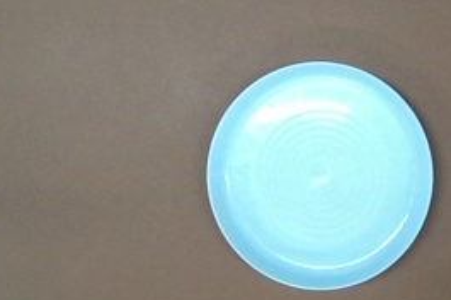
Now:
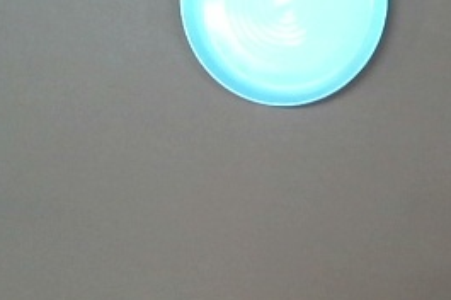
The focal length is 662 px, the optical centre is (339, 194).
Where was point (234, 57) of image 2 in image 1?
[265, 234]
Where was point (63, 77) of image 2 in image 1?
[86, 253]
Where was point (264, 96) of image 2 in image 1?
[294, 275]
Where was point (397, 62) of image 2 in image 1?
[444, 238]
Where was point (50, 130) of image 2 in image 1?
out of view
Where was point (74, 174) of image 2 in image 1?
out of view
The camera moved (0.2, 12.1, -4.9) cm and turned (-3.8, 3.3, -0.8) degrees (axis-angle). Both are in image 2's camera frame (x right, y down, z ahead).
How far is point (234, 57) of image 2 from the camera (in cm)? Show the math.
In image 1: (265, 234)
Lens distortion: small
Without the rotation = (265, 234) rotated by (3.8, -3.3, 0.8) degrees = (226, 189)
Parallax in y = 189 − 57 = 132 px
Pixels from centre = 189 − 194 = -5 px
Depth = (focal length × move down − pixels from centre × move ahead) ÷ parallax = (662 × 12.1 − (-5) × (-4.9)) ÷ 132 = (8010.2 − 24.5) ÷ 132 = 7985.7 ÷ 132 = 60.5 cm
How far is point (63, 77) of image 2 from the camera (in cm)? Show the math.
In image 1: (86, 253)
Lens distortion: small
Without the rotation = (86, 253) rotated by (3.8, -3.3, 0.8) degrees = (42, 206)
Parallax in y = 206 − 77 = 129 px
Pixels from centre = 206 − 194 = 12 px
Depth = (focal length × move down − pixels from centre × move ahead) ÷ parallax = (662 × 12.1 − 12 × (-4.9)) ÷ 129 = (8010.2 − (-58.8)) ÷ 129 = 8069 ÷ 129 = 62.6 cm
